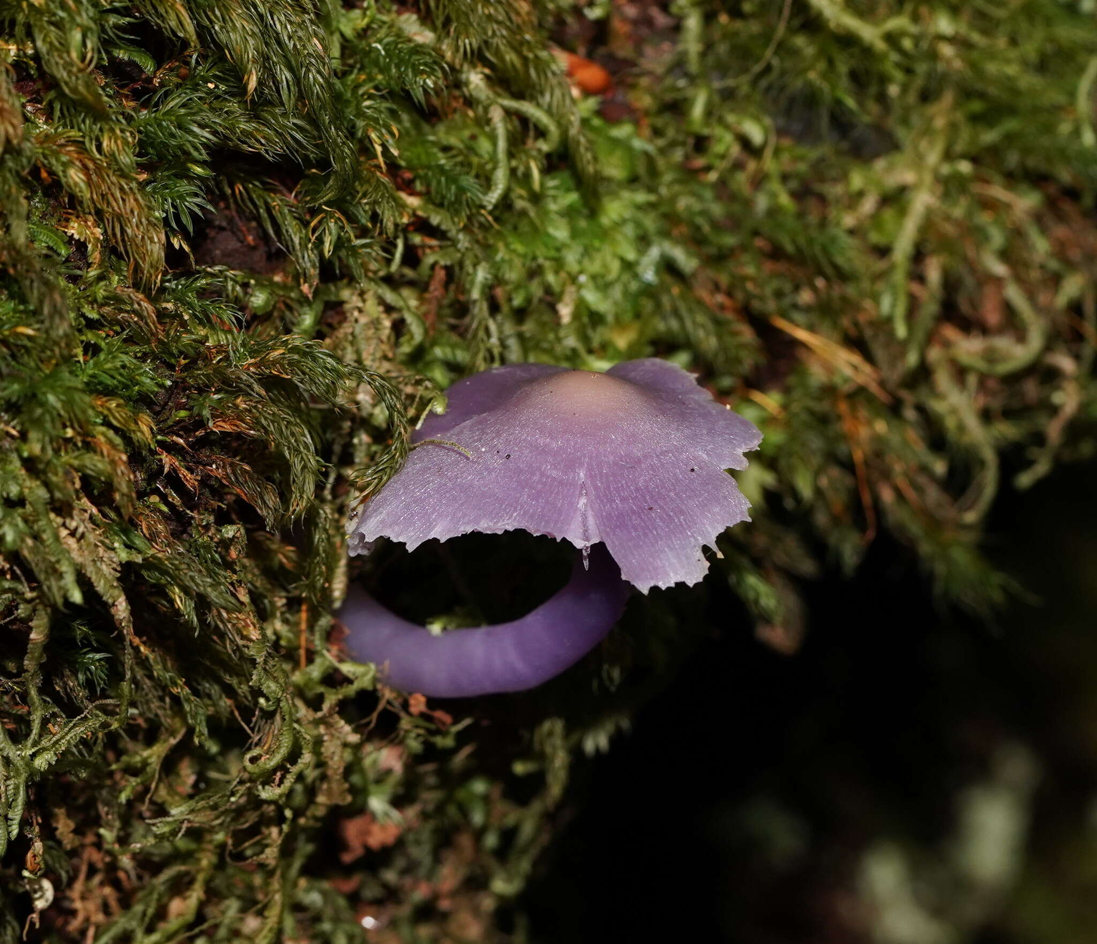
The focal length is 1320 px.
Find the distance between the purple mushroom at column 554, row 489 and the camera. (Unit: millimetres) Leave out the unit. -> 88
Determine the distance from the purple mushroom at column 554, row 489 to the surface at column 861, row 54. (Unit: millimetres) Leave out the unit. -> 58
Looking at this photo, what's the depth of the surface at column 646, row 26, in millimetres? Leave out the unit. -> 116
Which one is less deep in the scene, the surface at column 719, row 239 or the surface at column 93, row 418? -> surface at column 93, row 418
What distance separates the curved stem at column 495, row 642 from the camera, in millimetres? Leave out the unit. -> 99
